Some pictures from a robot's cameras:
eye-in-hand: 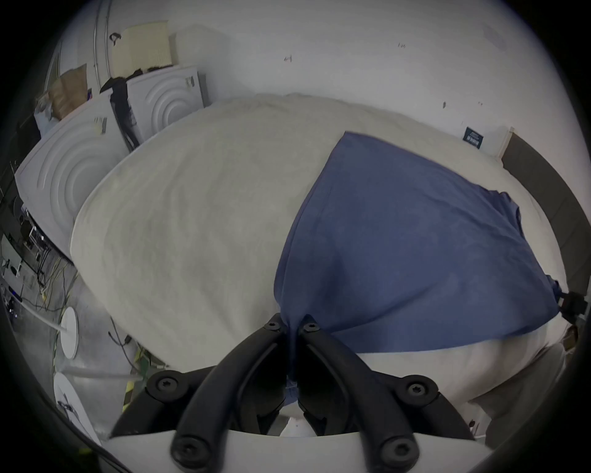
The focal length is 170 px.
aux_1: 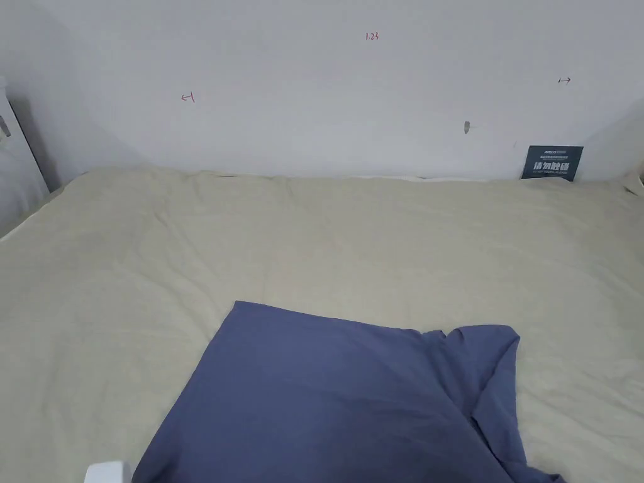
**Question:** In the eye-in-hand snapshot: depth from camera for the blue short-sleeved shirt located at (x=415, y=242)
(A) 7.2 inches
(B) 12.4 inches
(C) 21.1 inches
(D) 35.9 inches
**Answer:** (A) 7.2 inches

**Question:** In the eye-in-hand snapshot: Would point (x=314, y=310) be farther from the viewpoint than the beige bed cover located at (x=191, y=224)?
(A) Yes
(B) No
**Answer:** (B) No

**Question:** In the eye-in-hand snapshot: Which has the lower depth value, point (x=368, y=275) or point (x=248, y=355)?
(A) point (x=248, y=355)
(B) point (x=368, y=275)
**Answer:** (A) point (x=248, y=355)

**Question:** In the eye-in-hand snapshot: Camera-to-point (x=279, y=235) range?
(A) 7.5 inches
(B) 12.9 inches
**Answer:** (A) 7.5 inches

